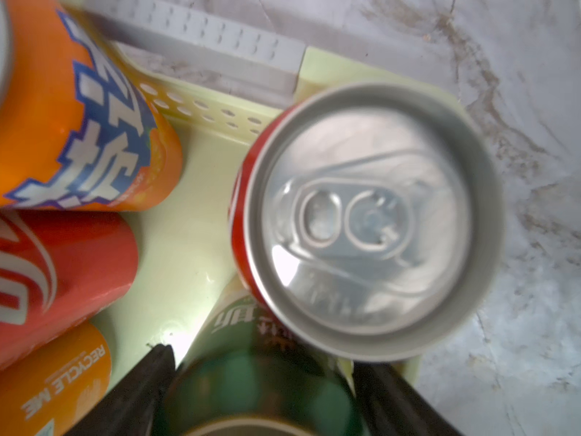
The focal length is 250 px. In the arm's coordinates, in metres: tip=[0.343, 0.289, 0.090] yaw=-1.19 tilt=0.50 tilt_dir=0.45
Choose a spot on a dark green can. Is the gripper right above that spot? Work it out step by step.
Dark green can: at (260, 392)
Going straight down, the gripper lands at: (269, 300)
Gap right in the picture ≈ 0.000 m
Gap up in the picture ≈ 0.011 m (measured parallel to the ground, though from here the point appears below the landing spot)
Picture right, in the arm's axes = (cos(yaw), sin(yaw)) = (cos(-1.19), sin(-1.19)) = (0.372, -0.928)
Picture up, in the arm's axes = (-sin(yaw), cos(yaw)) = (0.928, 0.372)
Move = gap right * picture right + gap up * picture up = 0.000 * (0.372, -0.928) + 0.011 * (0.928, 0.372) = (0.010, 0.004) m
New position = tip + move = (0.343, 0.289) + (0.010, 0.004) = (0.353, 0.293) m
Length of the move = sqrt(0.010^2 + 0.004^2) = 0.011 m
Lined up (within 0.02 m)? 0.011 < 0.02, so yes
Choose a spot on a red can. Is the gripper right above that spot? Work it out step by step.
Red can: at (365, 219)
Going straight down, the gripper lands at: (269, 300)
Gap right in the picture ≈ 0.022 m
Gap up in the picture ≈ 0.048 m
Picture right, in the arm's axes = (cos(yaw), sin(yaw)) = (cos(-1.19), sin(-1.19)) = (0.372, -0.928)
Picture up, in the arm's axes = (-sin(yaw), cos(yaw)) = (0.928, 0.372)
Move = gap right * picture right + gap up * picture up = 0.022 * (0.372, -0.928) + 0.048 * (0.928, 0.372) = (0.053, -0.003) m
New position = tip + move = (0.343, 0.289) + (0.053, -0.003) = (0.396, 0.286) m
Length of the move = sqrt(0.053^2 + (-0.003)^2) = 0.053 m
Lined up (within 0.02 m)? 0.053 >= 0.02, so no
